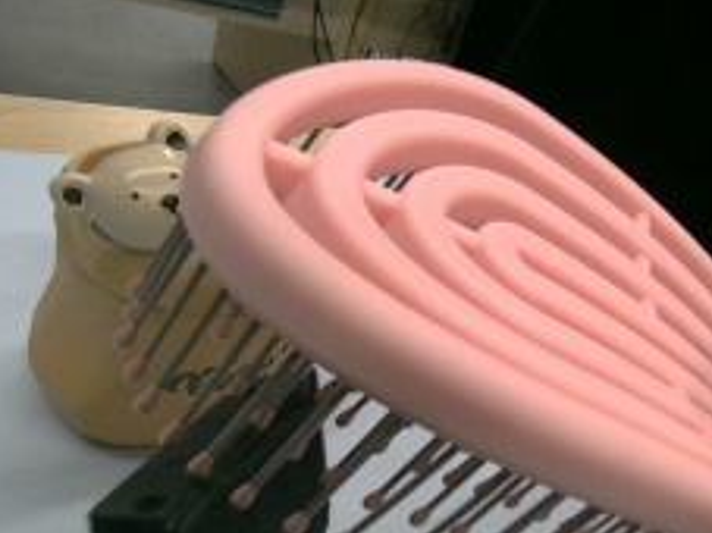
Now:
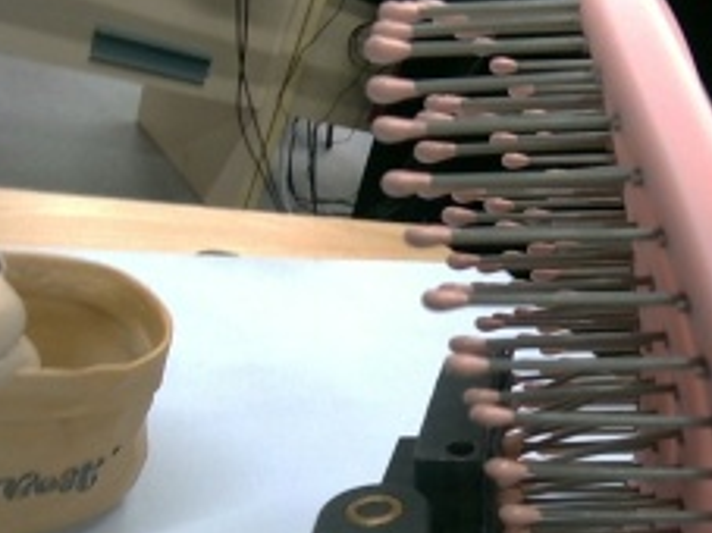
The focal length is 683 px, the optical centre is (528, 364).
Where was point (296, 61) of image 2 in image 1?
out of view
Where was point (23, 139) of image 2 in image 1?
[109, 82]
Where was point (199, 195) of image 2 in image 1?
hidden
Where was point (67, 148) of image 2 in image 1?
[150, 90]
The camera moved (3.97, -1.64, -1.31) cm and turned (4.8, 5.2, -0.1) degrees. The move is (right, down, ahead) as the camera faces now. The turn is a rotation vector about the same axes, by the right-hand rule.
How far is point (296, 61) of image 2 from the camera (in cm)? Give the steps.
In image 1: out of view, so can't triangulate
Depth ≈ 150.9 cm
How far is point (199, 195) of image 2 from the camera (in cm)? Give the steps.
In image 1: hidden, so can't triangulate
Depth ≈ 173.7 cm
